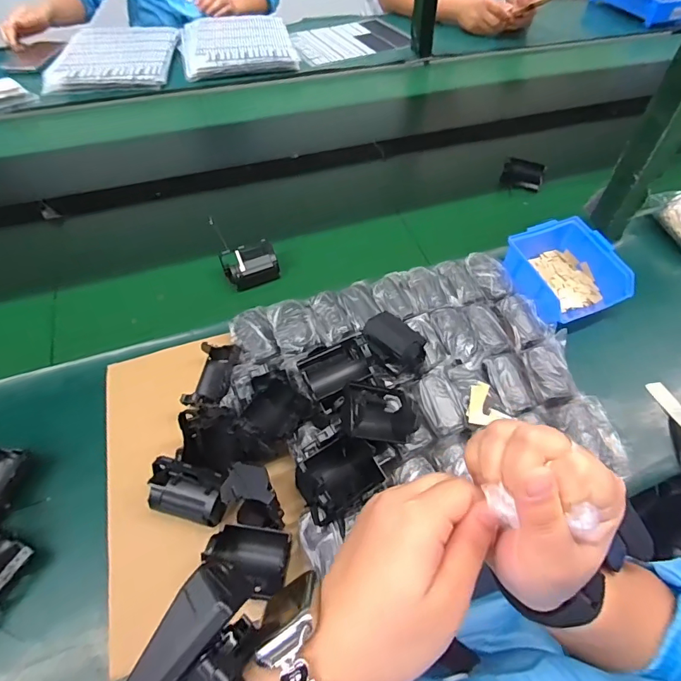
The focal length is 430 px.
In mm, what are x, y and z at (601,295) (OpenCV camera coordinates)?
(366, -64, 564)

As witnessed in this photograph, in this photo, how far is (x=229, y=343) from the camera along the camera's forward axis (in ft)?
1.650

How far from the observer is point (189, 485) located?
0.421m

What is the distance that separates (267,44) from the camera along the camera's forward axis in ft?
3.268

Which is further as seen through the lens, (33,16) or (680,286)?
(33,16)

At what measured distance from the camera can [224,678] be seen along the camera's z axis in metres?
0.211

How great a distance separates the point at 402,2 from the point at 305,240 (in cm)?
106.5

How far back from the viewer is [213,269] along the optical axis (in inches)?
23.91

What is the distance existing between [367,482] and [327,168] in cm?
58.3

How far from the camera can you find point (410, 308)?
520 millimetres

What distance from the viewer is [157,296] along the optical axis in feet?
1.918

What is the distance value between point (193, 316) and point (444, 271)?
343 millimetres

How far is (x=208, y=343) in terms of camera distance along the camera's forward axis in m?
0.508

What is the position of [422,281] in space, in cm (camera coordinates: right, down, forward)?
(10.7, -7.7, 54.0)

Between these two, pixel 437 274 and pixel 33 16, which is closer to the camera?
pixel 437 274

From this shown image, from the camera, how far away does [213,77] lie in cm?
95.9

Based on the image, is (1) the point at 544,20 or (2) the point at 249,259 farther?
(1) the point at 544,20

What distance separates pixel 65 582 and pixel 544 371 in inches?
19.83

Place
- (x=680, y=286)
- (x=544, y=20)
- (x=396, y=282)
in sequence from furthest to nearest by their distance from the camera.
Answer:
(x=544, y=20) > (x=680, y=286) > (x=396, y=282)

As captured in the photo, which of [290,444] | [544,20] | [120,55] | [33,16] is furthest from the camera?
[544,20]

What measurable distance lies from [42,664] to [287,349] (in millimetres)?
324

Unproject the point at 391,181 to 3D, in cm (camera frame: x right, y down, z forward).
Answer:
(10.3, -31.9, 83.0)

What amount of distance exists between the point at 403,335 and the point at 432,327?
58 millimetres
